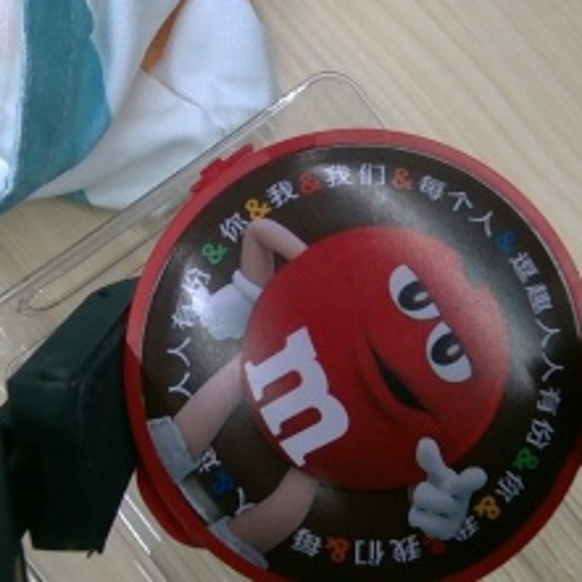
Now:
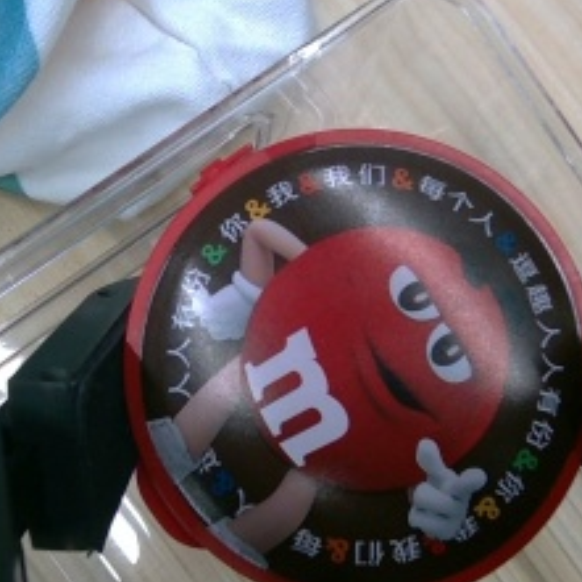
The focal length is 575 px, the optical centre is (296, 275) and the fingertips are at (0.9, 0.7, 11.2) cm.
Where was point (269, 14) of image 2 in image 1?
[247, 84]
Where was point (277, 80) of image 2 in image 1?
[255, 125]
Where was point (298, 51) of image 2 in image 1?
[268, 107]
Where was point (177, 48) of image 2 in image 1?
[188, 107]
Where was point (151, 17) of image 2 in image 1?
[171, 88]
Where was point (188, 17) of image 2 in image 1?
[195, 87]
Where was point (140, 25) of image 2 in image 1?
[165, 93]
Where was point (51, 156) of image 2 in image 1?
[109, 177]
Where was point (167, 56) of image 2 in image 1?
[182, 112]
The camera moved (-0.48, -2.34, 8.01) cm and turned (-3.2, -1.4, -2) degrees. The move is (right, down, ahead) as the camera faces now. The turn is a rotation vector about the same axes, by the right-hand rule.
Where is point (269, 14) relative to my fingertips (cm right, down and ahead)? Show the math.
In image 1: (247, 84)
Lens distortion: small
With the camera's turn undone = (247, 84) rotated by (3.2, 1.4, 2) degrees = (268, 47)
Shift in y = 47 - 14 = 33 px
Pixels from centre = 47 - 275 = -228 px
Depth = (focal length * move down - pixels from centre * move ahead) / shift = (575 * (-2.34) - (-228) * 8.01) / 33 = (-1345.5 - (-1826.28)) / 33 = 480.78 / 33 = 14.6 cm
Right of the camera = (x - centre x) * depth / focal length = (269 - 296) * 14.6 / 575 = -0.7 cm
Down from the camera = (y - centre y) * depth / focal length = (14 - 275) * 14.6 / 575 = -6.6 cm
Offset = (right, down, depth) - fingertips = (-0.7, -6.6, 14.6) - (0.9, 0.7, 11.2) = (-1.6, -7.3, 3.4) cm
Between the fingers? no
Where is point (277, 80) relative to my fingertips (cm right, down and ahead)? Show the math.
In image 1: (255, 125)
Lens distortion: small
With the camera's turn undone = (255, 125) rotated by (3.2, 1.4, 2) degrees = (274, 89)
Shift in y = 89 - 80 = 9 px, too small to triangulate
Depth by eye: about 15.4 cm
Right of the camera = (x - centre x) * depth / focal length = (277 - 296) * 15.4 / 575 = -0.5 cm
Down from the camera = (y - centre y) * depth / focal length = (80 - 275) * 15.4 / 575 = -5.2 cm
Offset = (right, down, depth) - fingertips = (-0.5, -5.2, 15.4) - (0.9, 0.7, 11.2) = (-1.4, -5.9, 4.2) cm
Between the fingers? no
